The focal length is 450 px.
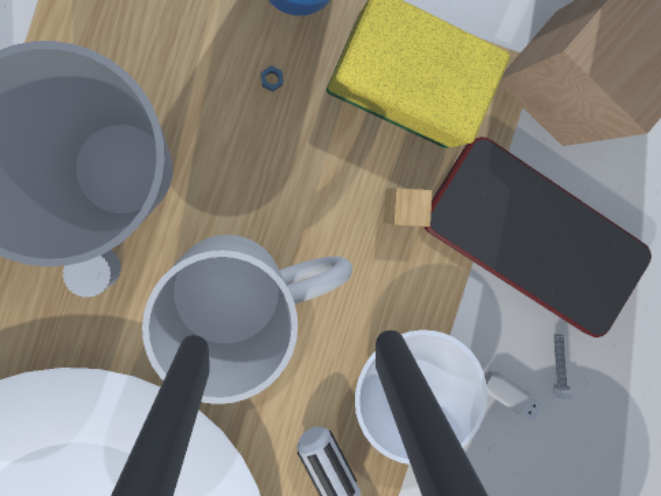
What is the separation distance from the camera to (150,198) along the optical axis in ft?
0.547

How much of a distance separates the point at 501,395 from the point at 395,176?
0.518 feet

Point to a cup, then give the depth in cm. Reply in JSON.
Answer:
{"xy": [48, 153], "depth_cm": 22.1}

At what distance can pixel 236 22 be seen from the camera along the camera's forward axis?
26.4cm

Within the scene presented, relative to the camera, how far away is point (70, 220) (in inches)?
8.51

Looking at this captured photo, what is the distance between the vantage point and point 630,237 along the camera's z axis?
0.323 m

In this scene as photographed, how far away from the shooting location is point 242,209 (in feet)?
0.915

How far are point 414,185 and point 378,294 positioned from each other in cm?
7.4

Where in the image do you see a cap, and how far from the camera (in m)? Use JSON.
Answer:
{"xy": [92, 275], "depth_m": 0.245}

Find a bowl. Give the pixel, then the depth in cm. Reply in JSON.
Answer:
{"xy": [445, 380], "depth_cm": 31.4}

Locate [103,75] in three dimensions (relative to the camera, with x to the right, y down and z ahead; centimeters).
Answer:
(-9.5, -7.2, 17.3)

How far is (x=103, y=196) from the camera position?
257 millimetres

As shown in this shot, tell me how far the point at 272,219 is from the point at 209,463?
15.3 cm

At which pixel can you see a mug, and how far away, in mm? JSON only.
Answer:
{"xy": [234, 312], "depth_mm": 282}

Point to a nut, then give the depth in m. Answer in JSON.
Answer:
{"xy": [272, 71], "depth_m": 0.268}

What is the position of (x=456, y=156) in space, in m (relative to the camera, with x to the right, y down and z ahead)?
(0.081, -0.061, 0.302)

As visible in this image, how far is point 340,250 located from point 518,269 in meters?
0.115

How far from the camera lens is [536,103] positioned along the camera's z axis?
0.293m

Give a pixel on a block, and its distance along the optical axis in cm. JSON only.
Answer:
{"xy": [407, 207], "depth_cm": 27.6}

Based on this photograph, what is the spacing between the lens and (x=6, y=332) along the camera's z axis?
26.0 centimetres
